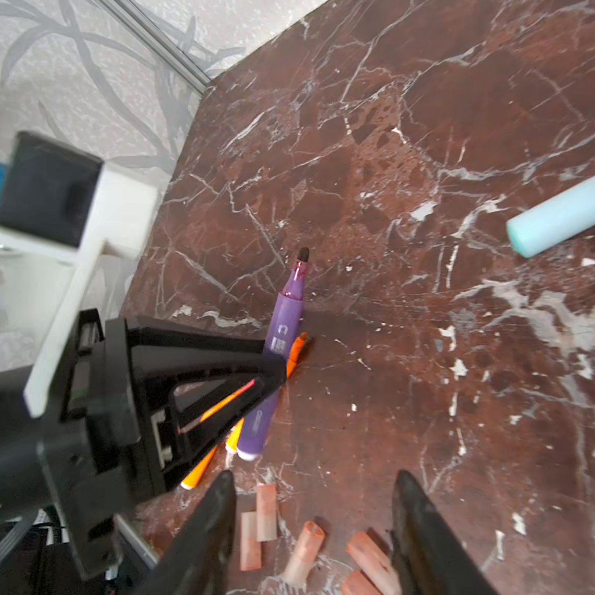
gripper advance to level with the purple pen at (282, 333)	9.9cm.
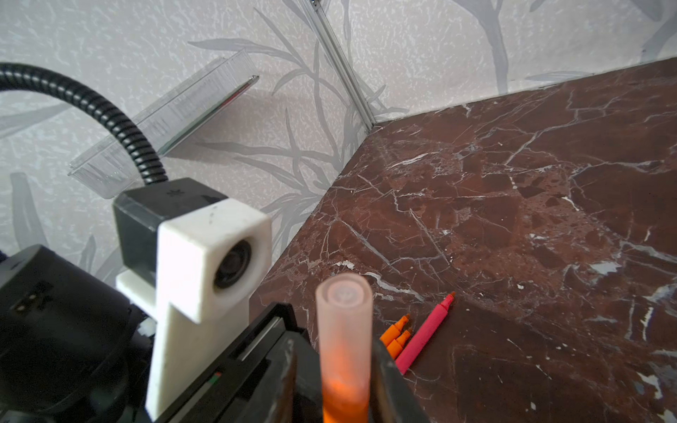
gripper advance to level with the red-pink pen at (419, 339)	13.8cm.
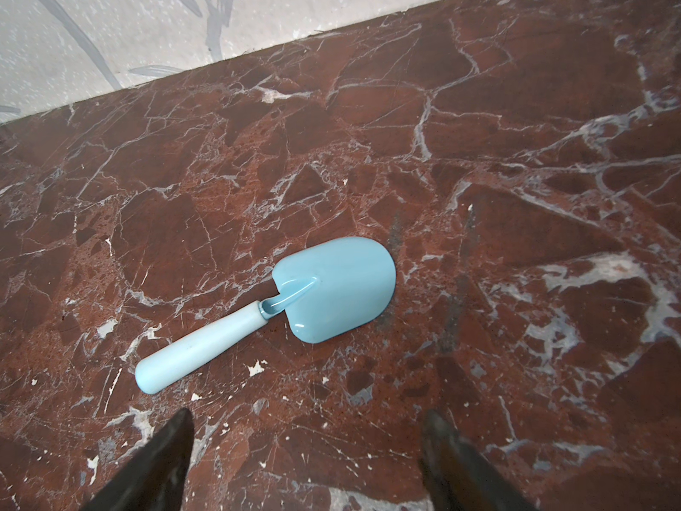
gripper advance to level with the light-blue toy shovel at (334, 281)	11.3cm.
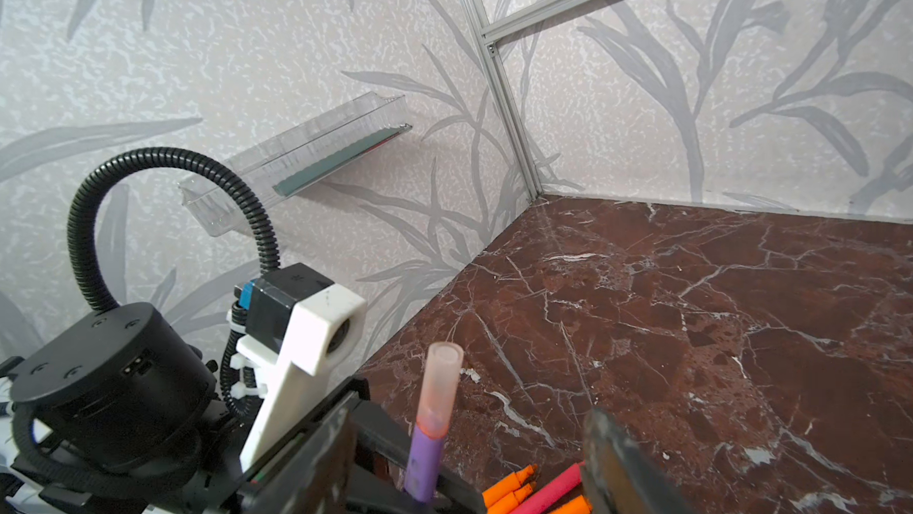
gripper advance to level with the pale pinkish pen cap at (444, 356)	4.7cm.
